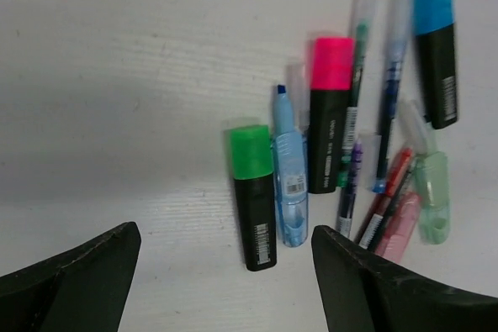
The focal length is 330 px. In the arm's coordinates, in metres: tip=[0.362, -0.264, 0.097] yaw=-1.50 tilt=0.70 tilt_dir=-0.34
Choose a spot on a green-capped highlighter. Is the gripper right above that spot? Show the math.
Green-capped highlighter: at (253, 197)
Spot straight below the gripper: (190, 189)
Gap right in the image ≈ 0.039 m
Gap up in the image ≈ -0.005 m
Image right, in the arm's axes = (cos(yaw), sin(yaw)) = (cos(-1.50), sin(-1.50)) = (0.071, -0.997)
Image up, in the arm's axes = (-sin(yaw), cos(yaw)) = (0.997, 0.071)
Move = gap right × image right + gap up × image up = 0.039 × (0.071, -0.997) + (-0.005) × (0.997, 0.071) = (-0.002, -0.039) m
New position = tip + move = (0.362, -0.264) + (-0.002, -0.039) = (0.360, -0.303) m
Distance to move = √((-0.002)² + (-0.039)²) = 0.039 m
Lined up (within 0.02 m)? 0.039 ≥ 0.02, so no
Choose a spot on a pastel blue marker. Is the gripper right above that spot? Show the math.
Pastel blue marker: at (288, 178)
Spot straight below the gripper: (190, 189)
Gap right in the image ≈ 0.065 m
Gap up in the image ≈ 0.006 m
Image right, in the arm's axes = (cos(yaw), sin(yaw)) = (cos(-1.50), sin(-1.50)) = (0.071, -0.997)
Image up, in the arm's axes = (-sin(yaw), cos(yaw)) = (0.997, 0.071)
Move = gap right × image right + gap up × image up = 0.065 × (0.071, -0.997) + 0.006 × (0.997, 0.071) = (0.011, -0.064) m
New position = tip + move = (0.362, -0.264) + (0.011, -0.064) = (0.373, -0.328) m
Distance to move = √(0.011² + (-0.064)²) = 0.065 m
Lined up (within 0.02 m)? 0.065 ≥ 0.02, so no
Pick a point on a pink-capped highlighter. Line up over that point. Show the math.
Pink-capped highlighter: at (329, 115)
Spot straight below the gripper: (190, 189)
Gap right in the image ≈ 0.093 m
Gap up in the image ≈ 0.049 m
Image right, in the arm's axes = (cos(yaw), sin(yaw)) = (cos(-1.50), sin(-1.50)) = (0.071, -0.997)
Image up, in the arm's axes = (-sin(yaw), cos(yaw)) = (0.997, 0.071)
Move = gap right × image right + gap up × image up = 0.093 × (0.071, -0.997) + 0.049 × (0.997, 0.071) = (0.055, -0.089) m
New position = tip + move = (0.362, -0.264) + (0.055, -0.089) = (0.417, -0.353) m
Distance to move = √(0.055² + (-0.089)²) = 0.105 m
Lined up before the move (within 0.02 m)? 0.105 ≥ 0.02, so no
